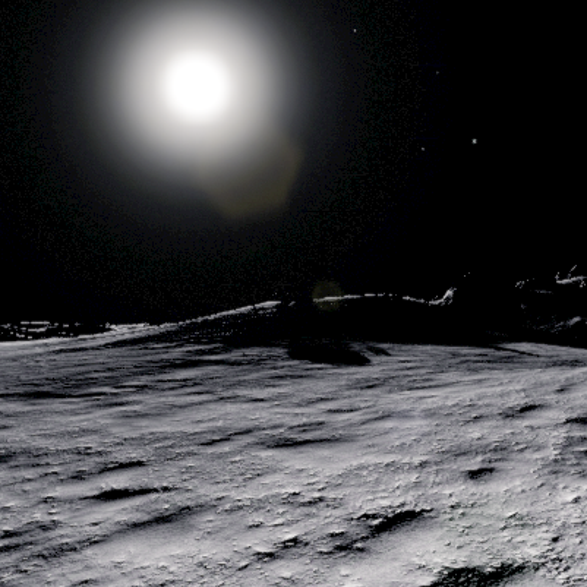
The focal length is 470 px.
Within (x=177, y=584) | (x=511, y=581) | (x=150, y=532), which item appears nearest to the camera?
(x=511, y=581)

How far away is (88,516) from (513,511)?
160 inches

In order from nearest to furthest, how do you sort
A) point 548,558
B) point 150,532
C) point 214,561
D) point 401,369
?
point 548,558 < point 214,561 < point 150,532 < point 401,369

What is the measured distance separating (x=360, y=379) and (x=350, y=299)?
1612 centimetres

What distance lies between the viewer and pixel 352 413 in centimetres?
804

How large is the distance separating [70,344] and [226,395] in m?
18.9

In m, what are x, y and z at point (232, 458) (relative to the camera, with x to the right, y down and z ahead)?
(-0.80, 2.25, 6.19)

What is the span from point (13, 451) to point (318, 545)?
5.97m

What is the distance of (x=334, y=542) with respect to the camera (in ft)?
11.0

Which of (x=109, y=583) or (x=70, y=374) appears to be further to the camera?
(x=70, y=374)

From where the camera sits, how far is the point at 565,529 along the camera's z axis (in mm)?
2893

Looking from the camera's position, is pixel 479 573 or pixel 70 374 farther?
pixel 70 374

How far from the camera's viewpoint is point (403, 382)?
10437 mm

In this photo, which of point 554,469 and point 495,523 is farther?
point 554,469

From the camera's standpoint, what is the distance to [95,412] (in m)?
9.94

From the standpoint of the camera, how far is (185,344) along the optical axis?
19.7 m

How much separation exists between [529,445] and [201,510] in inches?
144

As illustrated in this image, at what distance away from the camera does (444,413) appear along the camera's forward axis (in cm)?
702

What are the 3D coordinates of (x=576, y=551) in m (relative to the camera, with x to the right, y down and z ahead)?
(1.80, 1.66, 2.58)

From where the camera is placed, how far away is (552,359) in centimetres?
1269

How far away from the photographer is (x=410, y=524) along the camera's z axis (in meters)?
3.43

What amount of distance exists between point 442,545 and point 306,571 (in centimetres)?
97

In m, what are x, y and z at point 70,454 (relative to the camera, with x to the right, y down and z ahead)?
(-3.15, 2.39, 7.03)
